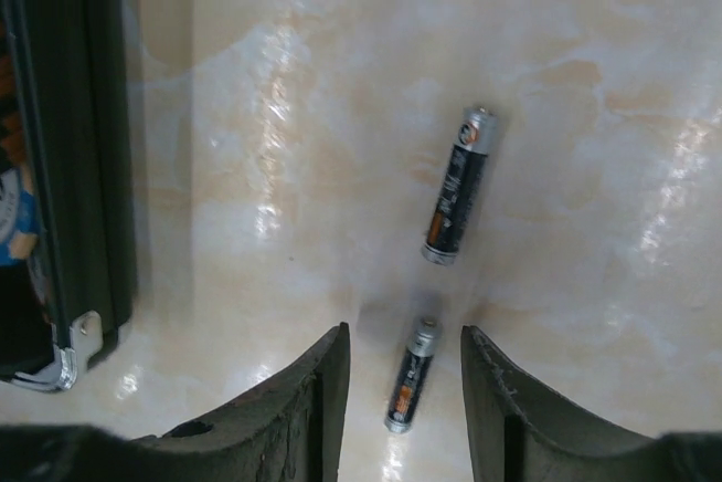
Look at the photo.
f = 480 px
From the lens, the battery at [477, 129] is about 12 centimeters away.
